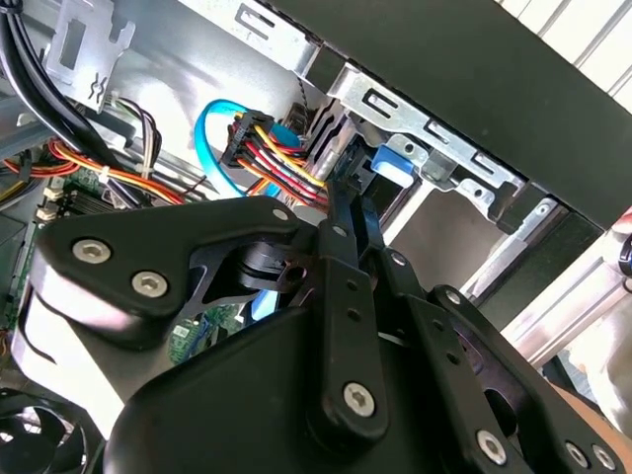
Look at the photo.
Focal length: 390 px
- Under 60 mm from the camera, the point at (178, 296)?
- no
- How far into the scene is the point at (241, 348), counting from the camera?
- about 72 mm
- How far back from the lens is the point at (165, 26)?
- about 266 mm
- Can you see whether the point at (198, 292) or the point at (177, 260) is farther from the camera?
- the point at (198, 292)
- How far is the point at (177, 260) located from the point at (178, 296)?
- about 10 mm
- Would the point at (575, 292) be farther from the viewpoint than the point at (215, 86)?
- yes
